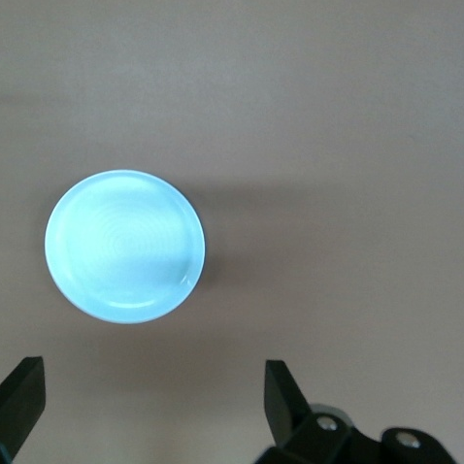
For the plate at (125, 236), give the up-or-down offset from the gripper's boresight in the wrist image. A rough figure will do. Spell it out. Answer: Up two centimetres
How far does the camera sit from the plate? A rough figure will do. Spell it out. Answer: Forty-five centimetres
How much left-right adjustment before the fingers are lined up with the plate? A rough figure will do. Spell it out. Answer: Left five centimetres
